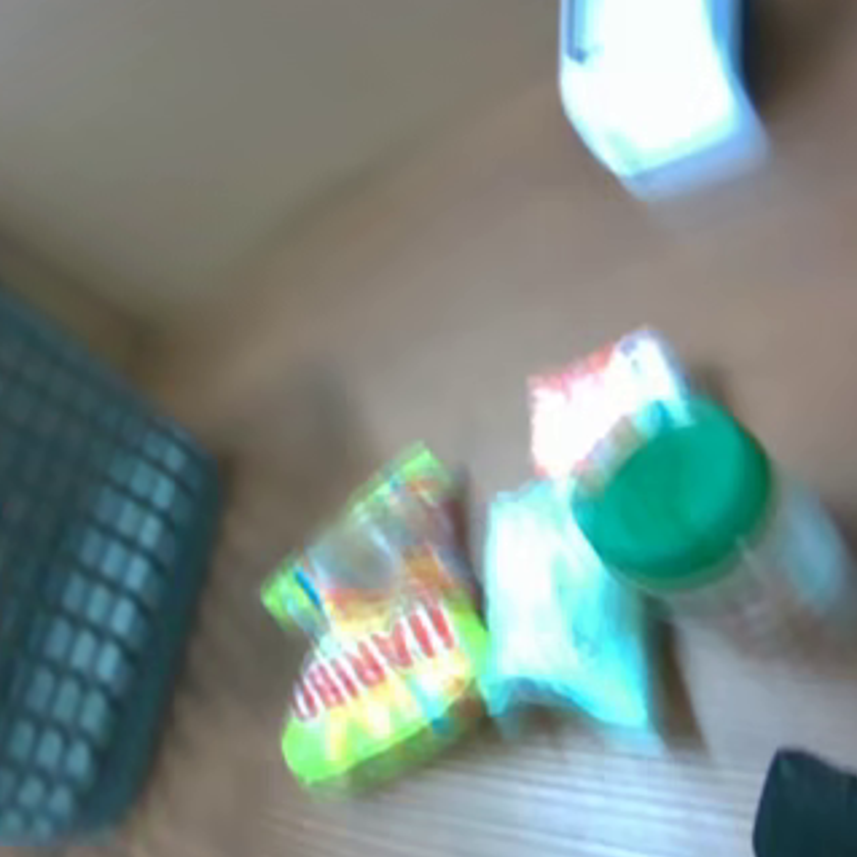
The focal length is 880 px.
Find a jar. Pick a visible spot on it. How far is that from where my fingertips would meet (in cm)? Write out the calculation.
Where the fingertips would meet: at (336, 787), depth ~ 9.5 cm
Jar: at (713, 533), depth ~ 28.3 cm
Ahead = object depth - fingertip depth = 28.3 - 9.5 = 18.8 cm
Right of the fingertips ~ 12.2 cm
Down from the fingertips ~ -1.3 cm
Distance = sqrt(ahead**2 + right**2 + down**2) = sqrt(18.8**2 + 12.2**2 + (-1.3)**2) = 22.4 cm
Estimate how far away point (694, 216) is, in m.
0.48
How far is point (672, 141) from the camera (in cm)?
49.8
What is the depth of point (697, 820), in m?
0.32
